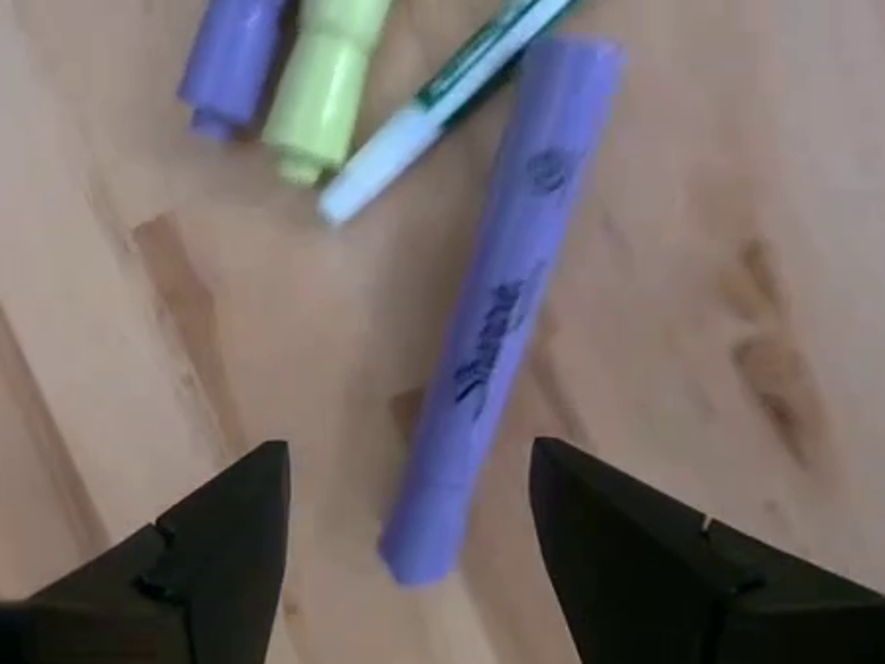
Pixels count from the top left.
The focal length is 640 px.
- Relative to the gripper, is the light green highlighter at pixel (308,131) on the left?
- Yes.
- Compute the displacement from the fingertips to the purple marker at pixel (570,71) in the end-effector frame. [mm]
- 31 mm to the right, then 64 mm up, then 39 mm forward.
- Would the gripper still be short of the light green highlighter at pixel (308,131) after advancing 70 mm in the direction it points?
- No.
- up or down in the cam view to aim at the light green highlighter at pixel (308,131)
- Up.
